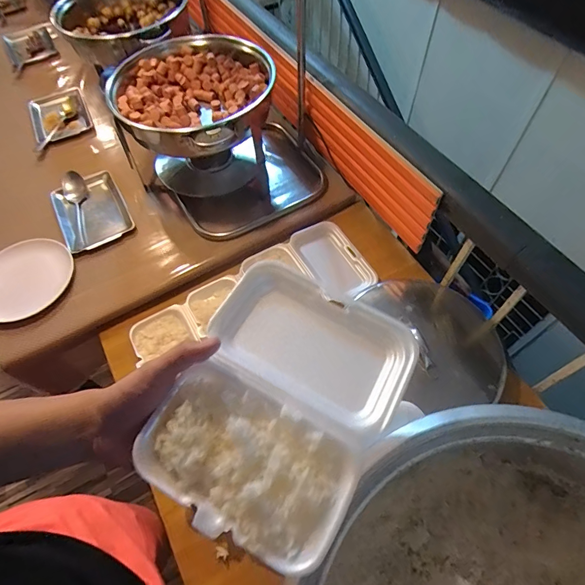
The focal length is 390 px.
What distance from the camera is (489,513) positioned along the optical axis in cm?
43.9

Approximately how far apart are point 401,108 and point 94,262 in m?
2.13

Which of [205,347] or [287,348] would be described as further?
[287,348]

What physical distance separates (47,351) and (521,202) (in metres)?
2.17

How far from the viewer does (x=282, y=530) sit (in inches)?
11.54

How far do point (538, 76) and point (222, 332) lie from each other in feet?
6.59

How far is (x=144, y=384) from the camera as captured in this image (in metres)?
0.32

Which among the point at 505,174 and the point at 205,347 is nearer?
the point at 205,347

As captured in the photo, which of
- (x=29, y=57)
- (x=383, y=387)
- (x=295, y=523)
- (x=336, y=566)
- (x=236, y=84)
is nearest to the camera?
(x=295, y=523)

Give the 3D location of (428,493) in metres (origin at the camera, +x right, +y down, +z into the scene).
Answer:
(0.158, 0.233, 0.450)

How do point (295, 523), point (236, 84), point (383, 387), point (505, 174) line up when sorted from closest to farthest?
point (295, 523), point (383, 387), point (236, 84), point (505, 174)

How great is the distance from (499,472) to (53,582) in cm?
45.6

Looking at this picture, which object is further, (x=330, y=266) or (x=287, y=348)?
(x=330, y=266)

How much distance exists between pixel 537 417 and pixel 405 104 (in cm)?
231.9

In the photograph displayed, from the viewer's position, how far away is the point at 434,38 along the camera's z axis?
1982mm

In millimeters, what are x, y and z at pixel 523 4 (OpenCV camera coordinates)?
(961, -1199, 1612)

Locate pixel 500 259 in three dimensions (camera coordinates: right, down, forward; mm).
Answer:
(299, -48, 556)

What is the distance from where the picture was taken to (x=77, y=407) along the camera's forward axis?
0.32 meters

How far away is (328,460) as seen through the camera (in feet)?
1.03

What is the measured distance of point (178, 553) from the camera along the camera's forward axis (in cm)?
54.1

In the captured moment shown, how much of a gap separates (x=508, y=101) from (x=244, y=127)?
1.78 meters

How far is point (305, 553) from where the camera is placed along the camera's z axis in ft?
0.94

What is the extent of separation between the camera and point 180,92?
77.7cm
